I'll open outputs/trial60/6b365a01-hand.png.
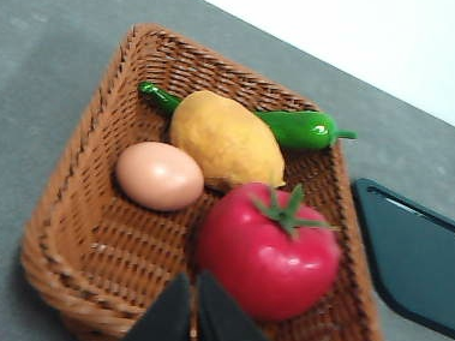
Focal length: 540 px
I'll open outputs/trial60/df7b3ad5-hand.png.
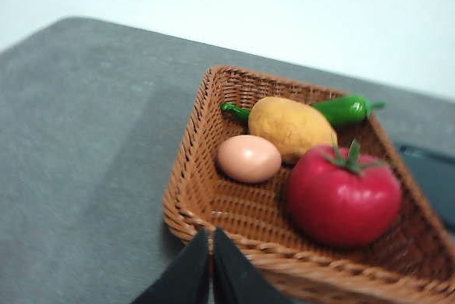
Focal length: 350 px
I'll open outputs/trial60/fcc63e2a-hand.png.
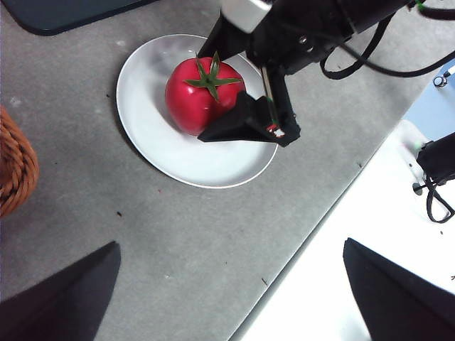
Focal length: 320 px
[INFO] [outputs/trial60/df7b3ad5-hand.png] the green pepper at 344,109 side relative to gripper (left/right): right
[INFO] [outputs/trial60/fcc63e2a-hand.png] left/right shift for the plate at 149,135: 8.5 cm to the left
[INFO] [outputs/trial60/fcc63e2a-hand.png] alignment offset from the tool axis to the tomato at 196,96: 3.5 cm to the left, 3.1 cm up
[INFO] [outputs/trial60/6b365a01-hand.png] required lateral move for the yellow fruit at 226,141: right
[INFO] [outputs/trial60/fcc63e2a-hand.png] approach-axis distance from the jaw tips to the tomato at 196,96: 20.1 cm
